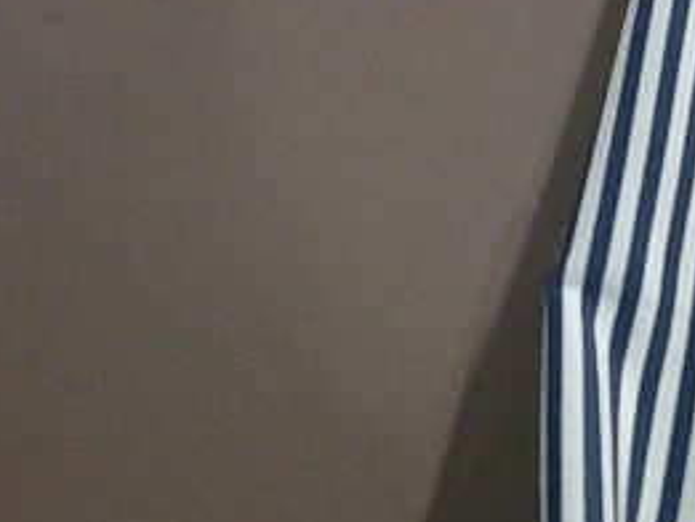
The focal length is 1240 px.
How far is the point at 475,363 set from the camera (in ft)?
0.707

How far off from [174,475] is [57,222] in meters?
0.050

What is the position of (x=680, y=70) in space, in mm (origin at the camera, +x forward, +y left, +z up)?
(218, -60, 35)

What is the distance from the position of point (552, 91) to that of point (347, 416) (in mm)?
68

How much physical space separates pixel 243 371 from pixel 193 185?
35 millimetres

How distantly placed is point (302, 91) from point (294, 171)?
1.5cm

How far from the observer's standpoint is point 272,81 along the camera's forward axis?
0.228 meters

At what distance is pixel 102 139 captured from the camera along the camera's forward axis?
0.757 ft

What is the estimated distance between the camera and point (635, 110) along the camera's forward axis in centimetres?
21.8

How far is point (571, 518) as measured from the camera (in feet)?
0.627

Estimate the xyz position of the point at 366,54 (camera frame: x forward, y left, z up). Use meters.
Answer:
(0.227, -0.004, 0.037)

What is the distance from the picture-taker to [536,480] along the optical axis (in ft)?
0.693

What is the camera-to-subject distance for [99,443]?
0.729 ft

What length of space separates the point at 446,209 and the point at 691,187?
0.044 meters

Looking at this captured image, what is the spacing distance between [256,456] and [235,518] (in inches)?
0.43

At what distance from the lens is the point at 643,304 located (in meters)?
0.210

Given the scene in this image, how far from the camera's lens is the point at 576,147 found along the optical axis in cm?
21.9

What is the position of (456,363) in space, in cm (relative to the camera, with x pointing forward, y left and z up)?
(21.6, -1.9, -1.8)
